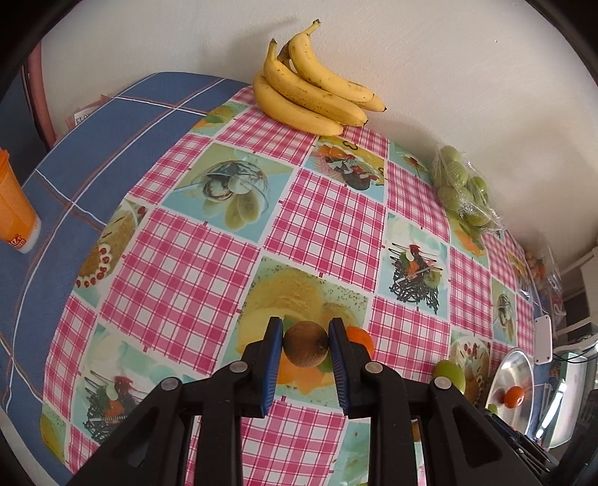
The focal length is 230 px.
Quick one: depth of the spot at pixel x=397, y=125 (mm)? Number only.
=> 348
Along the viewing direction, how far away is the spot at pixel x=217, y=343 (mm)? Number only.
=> 168
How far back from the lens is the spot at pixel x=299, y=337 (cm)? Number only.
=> 10.9
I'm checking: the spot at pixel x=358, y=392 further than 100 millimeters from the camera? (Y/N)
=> N.
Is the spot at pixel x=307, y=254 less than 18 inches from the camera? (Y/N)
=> Y.
